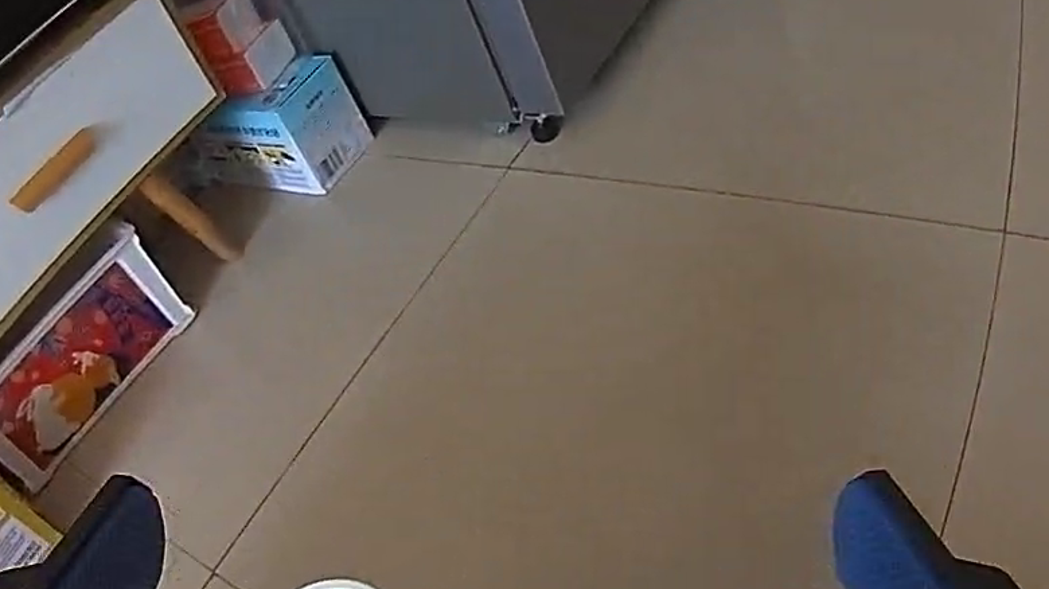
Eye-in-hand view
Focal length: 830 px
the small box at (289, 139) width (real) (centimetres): 16.1
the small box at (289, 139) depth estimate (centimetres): 109.1
